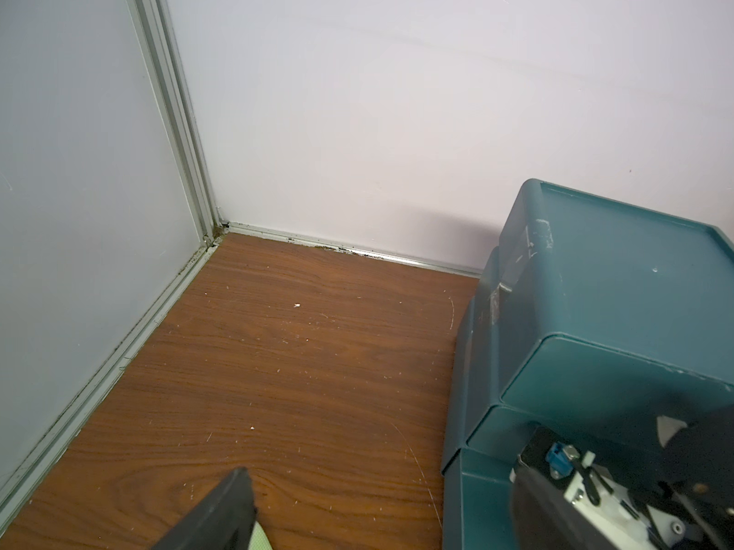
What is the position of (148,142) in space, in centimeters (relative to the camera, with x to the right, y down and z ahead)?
(-28.8, -16.2, 43.5)

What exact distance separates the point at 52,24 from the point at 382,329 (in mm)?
443

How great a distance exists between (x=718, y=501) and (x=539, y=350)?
0.279 ft

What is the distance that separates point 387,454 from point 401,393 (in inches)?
2.83

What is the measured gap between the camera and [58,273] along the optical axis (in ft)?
1.101

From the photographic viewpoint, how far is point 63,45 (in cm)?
32.3

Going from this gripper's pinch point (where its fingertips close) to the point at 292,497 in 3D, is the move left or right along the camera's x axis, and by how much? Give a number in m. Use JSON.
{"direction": "left", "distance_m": 0.075}

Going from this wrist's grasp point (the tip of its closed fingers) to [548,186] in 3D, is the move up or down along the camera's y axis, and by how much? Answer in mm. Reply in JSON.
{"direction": "up", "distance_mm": 135}

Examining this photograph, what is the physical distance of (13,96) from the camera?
28.6 cm

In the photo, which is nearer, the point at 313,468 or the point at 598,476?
the point at 598,476

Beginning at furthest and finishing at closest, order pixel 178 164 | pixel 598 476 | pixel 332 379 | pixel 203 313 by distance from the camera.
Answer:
pixel 178 164 > pixel 203 313 > pixel 332 379 > pixel 598 476

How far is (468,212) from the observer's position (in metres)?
0.517

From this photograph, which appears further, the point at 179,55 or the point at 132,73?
the point at 179,55

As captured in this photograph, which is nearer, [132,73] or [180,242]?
[132,73]

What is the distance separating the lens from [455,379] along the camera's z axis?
364mm

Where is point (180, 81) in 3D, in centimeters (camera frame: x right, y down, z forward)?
(-25.9, -24.9, 46.2)

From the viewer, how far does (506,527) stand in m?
0.221

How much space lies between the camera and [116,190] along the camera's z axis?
396 mm

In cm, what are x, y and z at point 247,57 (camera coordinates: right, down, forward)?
(-16.0, -27.1, 44.5)

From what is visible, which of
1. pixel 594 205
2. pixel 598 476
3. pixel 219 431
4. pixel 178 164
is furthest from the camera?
pixel 178 164

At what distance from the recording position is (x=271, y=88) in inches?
18.16

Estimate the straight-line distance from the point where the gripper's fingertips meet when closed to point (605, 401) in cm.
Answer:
16.9

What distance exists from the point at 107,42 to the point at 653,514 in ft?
2.013

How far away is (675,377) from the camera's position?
158 mm

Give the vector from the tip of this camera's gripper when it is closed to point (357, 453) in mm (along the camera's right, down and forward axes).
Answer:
(-14, 123, 227)

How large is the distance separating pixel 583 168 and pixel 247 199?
54.2cm

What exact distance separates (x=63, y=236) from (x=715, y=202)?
82.9cm
